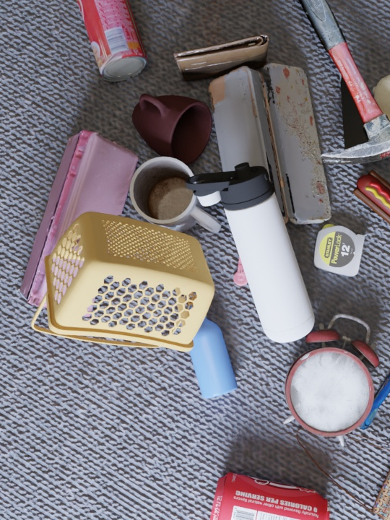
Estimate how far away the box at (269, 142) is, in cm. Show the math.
Edge pixels: (269, 63), (300, 224)
Physical span across the line of sight ≈ 22.0 cm
Span in pixels = √((300 - 269)² + (224 - 63)²) = 164 px
Focal length ≈ 660 px
Depth = focal length × physical span / span in pixels = 660 × 22.0 / 164 = 88.5 cm
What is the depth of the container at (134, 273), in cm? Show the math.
Edge pixels: (45, 266), (213, 300)
Physical span across the line of sight ≈ 20.9 cm
Span in pixels = √((213 - 45)² + (300 - 266)²) = 171 px
Depth = focal length × physical span / span in pixels = 660 × 20.9 / 171 = 80.7 cm
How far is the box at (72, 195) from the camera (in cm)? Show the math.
Edge pixels: (94, 132), (36, 306)
Physical span across the line of sight ≈ 24.5 cm
Span in pixels = √((94 - 36)² + (306 - 132)²) = 183 px
Depth = focal length × physical span / span in pixels = 660 × 24.5 / 183 = 88.4 cm
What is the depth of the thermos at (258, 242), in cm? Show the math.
Edge pixels: (221, 171), (306, 336)
Physical span across the line of sight ≈ 23.0 cm
Span in pixels = √((306 - 221)² + (336 - 171)²) = 186 px
Depth = focal length × physical span / span in pixels = 660 × 23.0 / 186 = 81.6 cm
